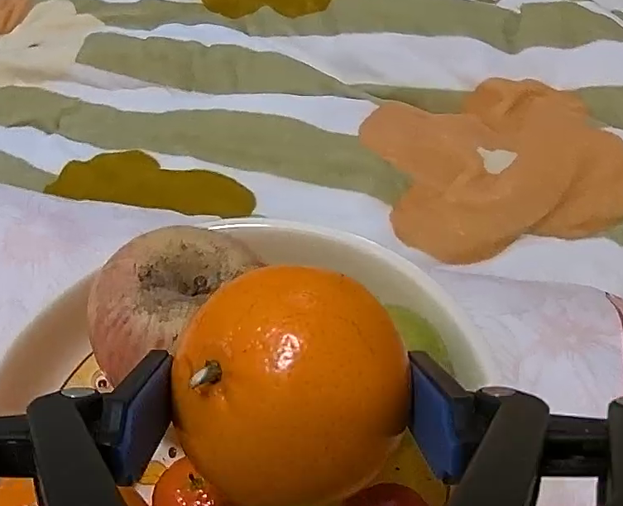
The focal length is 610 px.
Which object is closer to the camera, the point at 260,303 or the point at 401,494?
the point at 260,303

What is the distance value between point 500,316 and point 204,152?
1.470ft

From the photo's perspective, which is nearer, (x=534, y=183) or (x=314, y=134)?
(x=534, y=183)

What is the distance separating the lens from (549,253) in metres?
0.512

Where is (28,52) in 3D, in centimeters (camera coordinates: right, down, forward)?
(-42.6, -30.0, 82.9)

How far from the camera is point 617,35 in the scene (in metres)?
0.627

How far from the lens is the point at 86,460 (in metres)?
0.077

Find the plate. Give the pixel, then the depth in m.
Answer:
(25, 345), 0.235 m

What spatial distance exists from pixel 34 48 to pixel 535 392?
0.868 m

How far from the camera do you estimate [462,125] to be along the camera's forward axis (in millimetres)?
616

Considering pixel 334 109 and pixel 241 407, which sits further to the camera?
pixel 334 109

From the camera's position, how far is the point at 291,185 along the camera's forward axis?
58.8 centimetres

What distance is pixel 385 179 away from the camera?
576 mm

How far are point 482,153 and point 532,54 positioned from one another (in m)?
0.168

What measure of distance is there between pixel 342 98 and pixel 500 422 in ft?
1.971

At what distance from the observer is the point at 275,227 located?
0.259 meters

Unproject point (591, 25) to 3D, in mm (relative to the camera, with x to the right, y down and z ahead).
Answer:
(335, -263, 642)

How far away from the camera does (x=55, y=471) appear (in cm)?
7.3
